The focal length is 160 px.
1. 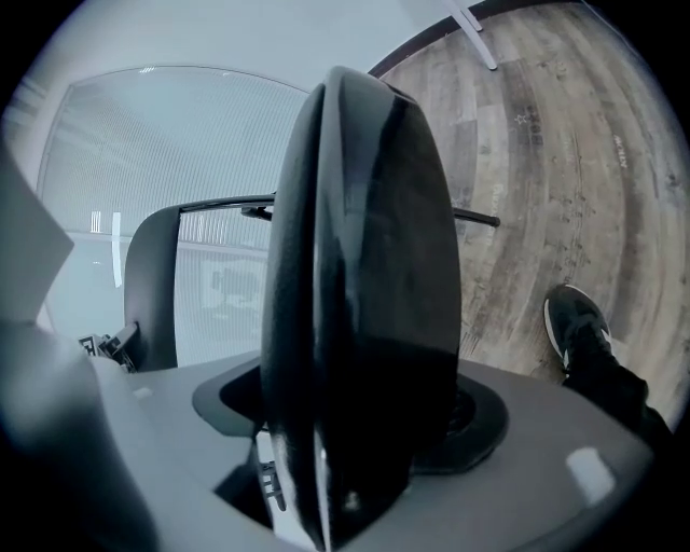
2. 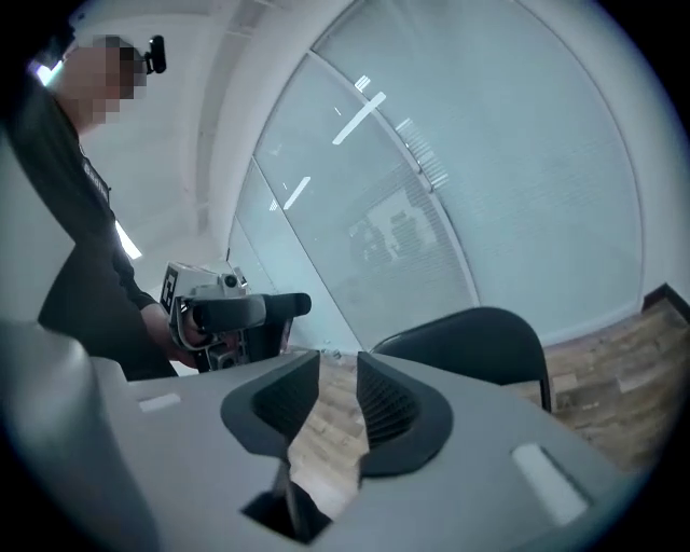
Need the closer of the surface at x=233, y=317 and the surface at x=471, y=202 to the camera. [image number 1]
the surface at x=471, y=202

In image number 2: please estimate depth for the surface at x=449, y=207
27.2 in

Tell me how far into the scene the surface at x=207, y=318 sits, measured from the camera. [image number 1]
33.9 in

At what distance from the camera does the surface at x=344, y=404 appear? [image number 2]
44.9 in

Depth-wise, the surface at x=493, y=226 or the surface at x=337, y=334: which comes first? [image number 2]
the surface at x=493, y=226

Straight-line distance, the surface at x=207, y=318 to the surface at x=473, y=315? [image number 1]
53.1 in

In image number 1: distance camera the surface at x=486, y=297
13.2 in

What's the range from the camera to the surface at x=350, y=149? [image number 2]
33.2 in

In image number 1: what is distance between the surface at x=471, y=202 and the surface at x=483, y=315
12.3 in

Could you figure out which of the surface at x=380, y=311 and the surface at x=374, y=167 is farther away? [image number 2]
the surface at x=380, y=311

